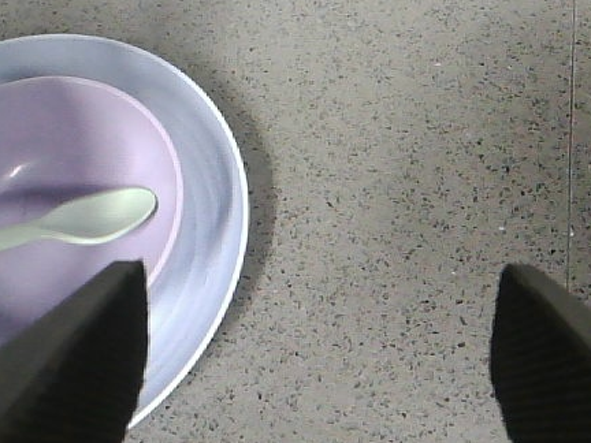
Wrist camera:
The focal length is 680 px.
Q: If the left and right halves of the photo were swapped, would the plate near (190, 297) end up in the right half?
a: yes
b: no
A: a
Q: The bowl near (32, 144) would linger in the frame longest under a pan in which direction, right or left?
a: right
b: left
A: b
Q: Which side edge of the image, left or right, would the plate near (190, 297) reach if pushed sideways along the longest route out?
a: right
b: left
A: a
